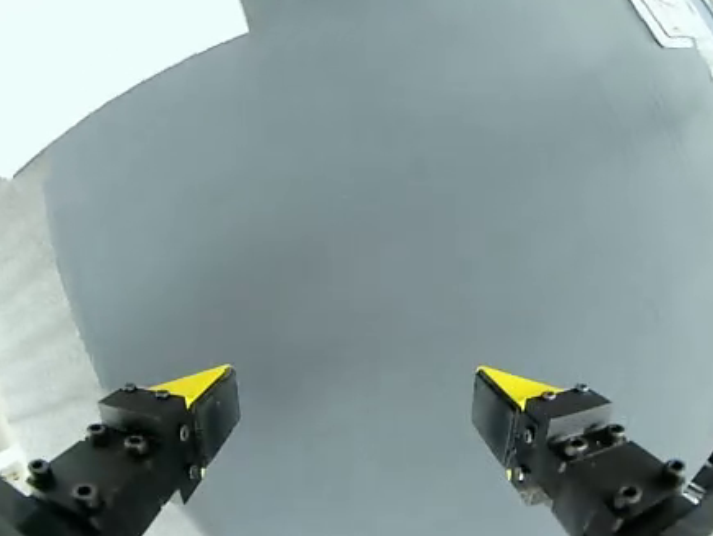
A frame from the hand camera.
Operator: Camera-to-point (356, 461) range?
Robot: 29.9 centimeters.
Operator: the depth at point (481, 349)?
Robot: About 30.9 centimeters.
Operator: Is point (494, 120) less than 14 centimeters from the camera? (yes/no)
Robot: no
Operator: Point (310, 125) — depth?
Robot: 30.5 centimeters or so.
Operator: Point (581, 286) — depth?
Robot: Roughly 31.7 centimeters.
